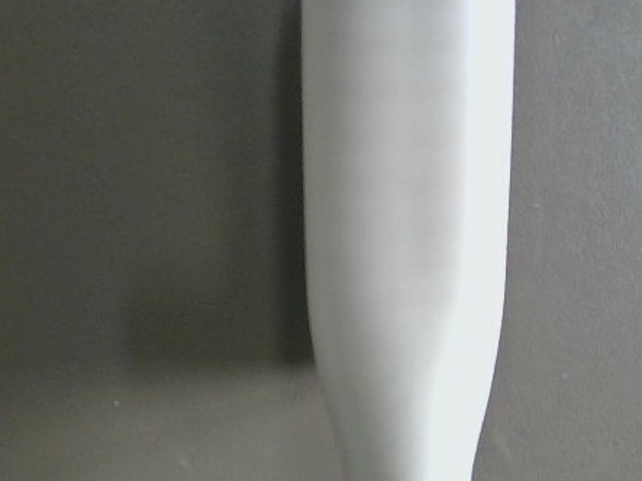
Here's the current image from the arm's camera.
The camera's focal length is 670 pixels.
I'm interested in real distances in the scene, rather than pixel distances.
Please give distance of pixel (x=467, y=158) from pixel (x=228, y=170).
9.2 cm

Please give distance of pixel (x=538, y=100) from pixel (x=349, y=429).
11.4 cm

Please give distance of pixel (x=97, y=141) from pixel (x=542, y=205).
12.4 cm

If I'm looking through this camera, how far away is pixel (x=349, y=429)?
10.8 cm

